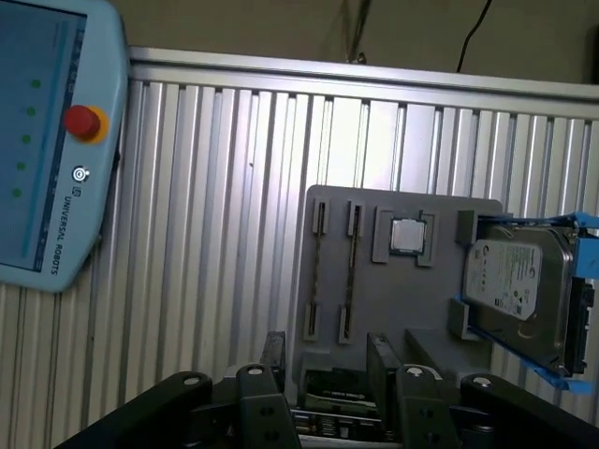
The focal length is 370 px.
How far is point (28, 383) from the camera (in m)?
0.409
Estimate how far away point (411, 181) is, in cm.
39.3
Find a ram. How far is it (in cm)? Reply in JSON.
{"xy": [352, 281], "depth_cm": 38.7}
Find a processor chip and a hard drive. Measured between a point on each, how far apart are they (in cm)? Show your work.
Processor chip: at (408, 236), depth: about 37.8 cm
Hard drive: at (514, 280), depth: about 29.8 cm
Difference across the image: about 7.2 cm
Depth difference = 37.8 - 29.8 = 8.0 cm
Total distance = sqrt(difference across the image^2 + depth difference^2) = sqrt(7.2^2 + 8.0^2) = 10.8 cm
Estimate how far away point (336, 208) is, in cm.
38.9
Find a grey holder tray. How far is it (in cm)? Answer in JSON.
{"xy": [412, 304], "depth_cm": 39.0}
